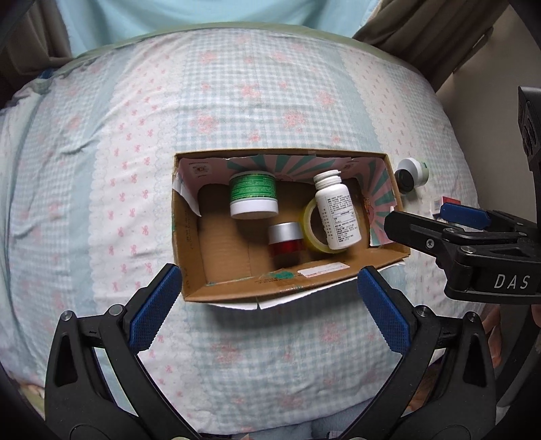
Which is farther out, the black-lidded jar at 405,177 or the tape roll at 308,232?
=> the black-lidded jar
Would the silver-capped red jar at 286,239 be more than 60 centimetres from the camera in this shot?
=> no
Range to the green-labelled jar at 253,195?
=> ~26.9 centimetres
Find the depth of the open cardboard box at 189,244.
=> ~24.7 centimetres
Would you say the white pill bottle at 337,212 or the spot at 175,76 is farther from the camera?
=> the spot at 175,76
